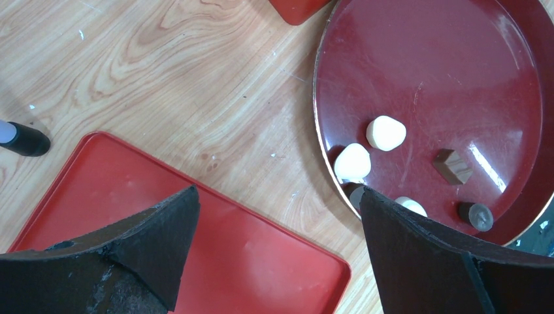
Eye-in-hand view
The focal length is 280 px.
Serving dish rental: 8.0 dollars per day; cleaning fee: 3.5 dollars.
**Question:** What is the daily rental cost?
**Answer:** 8.0 dollars

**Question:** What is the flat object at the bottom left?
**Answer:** A red tray

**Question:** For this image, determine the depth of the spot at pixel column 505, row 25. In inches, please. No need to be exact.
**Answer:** Roughly 12 inches.

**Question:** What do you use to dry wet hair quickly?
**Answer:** A hair dryer

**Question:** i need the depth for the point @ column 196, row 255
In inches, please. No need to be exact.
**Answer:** Roughly 9 inches.

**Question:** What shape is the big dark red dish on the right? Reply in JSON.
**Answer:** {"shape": "round"}

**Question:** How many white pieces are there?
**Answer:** There are three white pieces.

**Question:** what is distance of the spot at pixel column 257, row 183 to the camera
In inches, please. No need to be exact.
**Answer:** Roughly 10 inches.

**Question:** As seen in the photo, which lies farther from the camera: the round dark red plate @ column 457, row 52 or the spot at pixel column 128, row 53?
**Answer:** The round dark red plate @ column 457, row 52.

